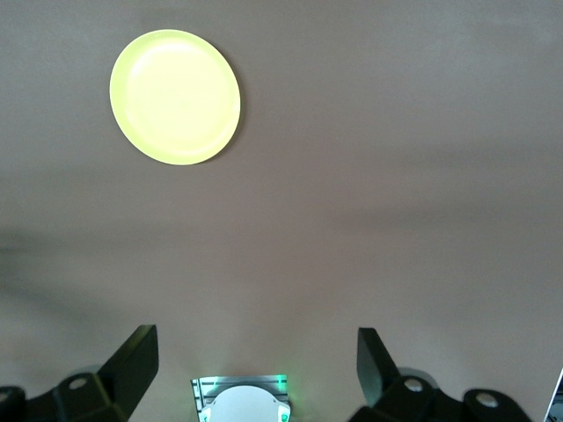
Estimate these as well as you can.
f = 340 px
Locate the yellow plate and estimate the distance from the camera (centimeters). (174, 97), 49.5 cm
